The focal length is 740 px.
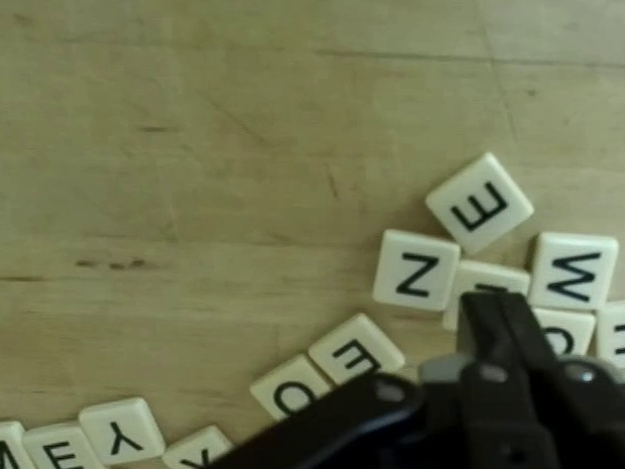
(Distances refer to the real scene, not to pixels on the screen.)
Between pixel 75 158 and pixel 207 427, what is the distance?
8.2 cm

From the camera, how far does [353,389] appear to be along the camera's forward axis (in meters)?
0.120

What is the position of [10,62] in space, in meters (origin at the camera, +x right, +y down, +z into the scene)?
(-0.066, -0.037, 0.168)

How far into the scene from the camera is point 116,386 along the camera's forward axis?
0.204 metres

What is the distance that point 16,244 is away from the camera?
0.188 meters

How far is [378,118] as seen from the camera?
16.6 centimetres

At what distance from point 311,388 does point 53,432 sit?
7.4cm

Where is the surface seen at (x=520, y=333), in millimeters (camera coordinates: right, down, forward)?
(41, 20, 143)

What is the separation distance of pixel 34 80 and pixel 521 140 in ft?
0.358

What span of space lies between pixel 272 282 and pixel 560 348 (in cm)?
7.5

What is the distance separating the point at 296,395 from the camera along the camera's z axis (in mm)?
196

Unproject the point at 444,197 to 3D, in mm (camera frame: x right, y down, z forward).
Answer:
(30, -8, 168)

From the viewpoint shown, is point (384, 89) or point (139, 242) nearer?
point (384, 89)

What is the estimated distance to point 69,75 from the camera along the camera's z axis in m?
0.168

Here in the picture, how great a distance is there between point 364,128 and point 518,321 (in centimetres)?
5.5

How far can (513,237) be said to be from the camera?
0.175 m

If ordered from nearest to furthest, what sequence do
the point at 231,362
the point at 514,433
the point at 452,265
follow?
the point at 514,433
the point at 452,265
the point at 231,362

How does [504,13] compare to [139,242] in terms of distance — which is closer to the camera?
[504,13]

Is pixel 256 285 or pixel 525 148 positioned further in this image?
pixel 256 285

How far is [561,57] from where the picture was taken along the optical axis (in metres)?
0.157

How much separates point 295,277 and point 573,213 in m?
0.069

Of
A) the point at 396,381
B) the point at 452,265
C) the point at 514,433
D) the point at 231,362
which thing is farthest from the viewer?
the point at 231,362

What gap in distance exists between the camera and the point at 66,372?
0.668 ft
